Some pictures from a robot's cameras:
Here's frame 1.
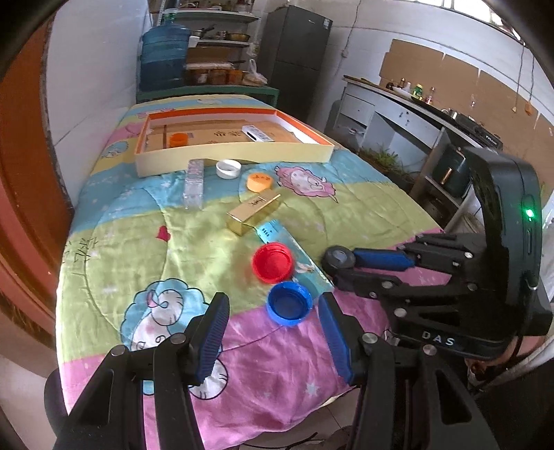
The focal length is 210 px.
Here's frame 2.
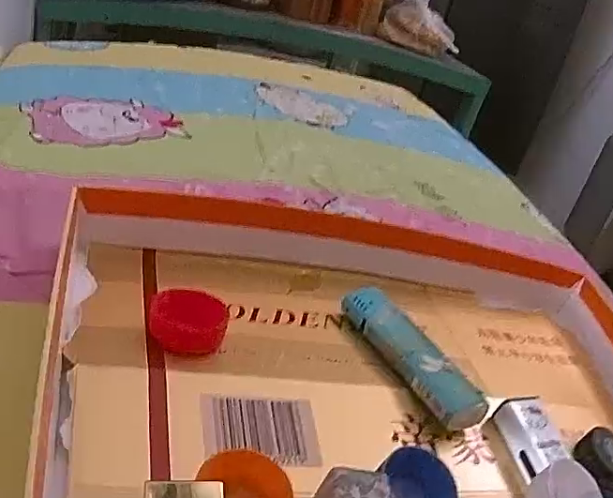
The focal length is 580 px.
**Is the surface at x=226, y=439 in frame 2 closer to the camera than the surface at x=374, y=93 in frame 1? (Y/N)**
Y.

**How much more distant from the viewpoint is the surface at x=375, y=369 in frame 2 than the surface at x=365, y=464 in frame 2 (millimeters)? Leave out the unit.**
45

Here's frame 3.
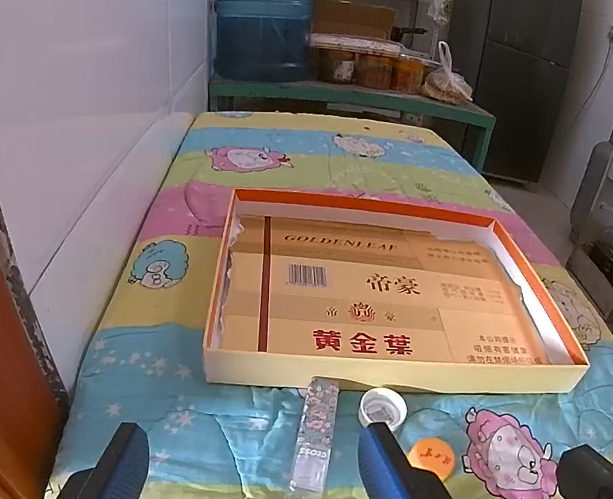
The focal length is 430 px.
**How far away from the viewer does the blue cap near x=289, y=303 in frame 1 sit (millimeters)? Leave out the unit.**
143

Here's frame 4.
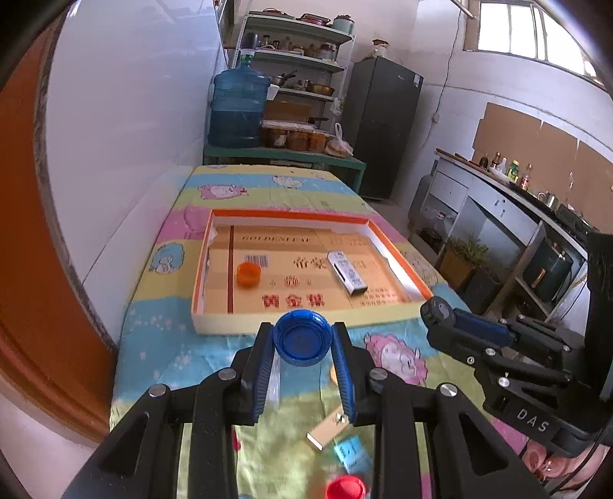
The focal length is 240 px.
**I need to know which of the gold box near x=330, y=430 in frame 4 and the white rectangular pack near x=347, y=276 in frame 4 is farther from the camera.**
white rectangular pack

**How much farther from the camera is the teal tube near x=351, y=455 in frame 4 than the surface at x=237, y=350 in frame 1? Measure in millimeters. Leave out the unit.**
30

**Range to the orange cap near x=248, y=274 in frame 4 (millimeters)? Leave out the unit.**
283

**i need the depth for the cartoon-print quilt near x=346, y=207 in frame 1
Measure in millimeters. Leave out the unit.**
252

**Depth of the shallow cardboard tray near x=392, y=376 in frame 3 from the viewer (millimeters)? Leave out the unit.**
266

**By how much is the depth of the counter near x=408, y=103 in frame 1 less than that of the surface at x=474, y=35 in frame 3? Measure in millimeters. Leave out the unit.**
929

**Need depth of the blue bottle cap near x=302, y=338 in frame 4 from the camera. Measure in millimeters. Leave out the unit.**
123

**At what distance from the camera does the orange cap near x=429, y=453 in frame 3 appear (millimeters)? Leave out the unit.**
227

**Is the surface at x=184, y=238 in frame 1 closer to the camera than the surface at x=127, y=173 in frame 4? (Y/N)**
Y.

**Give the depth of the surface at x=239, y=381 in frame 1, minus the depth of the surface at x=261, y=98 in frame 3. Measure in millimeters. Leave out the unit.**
-1009

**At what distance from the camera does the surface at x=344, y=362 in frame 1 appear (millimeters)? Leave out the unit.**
67

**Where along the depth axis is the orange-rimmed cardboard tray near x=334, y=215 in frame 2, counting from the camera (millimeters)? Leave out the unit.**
282

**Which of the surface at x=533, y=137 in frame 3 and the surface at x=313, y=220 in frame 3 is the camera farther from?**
surface at x=533, y=137 in frame 3

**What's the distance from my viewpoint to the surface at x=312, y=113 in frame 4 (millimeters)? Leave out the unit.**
2004

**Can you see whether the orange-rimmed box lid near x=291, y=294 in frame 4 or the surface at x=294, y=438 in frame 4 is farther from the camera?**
orange-rimmed box lid near x=291, y=294 in frame 4

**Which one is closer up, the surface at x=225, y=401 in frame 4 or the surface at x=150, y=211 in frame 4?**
surface at x=225, y=401 in frame 4

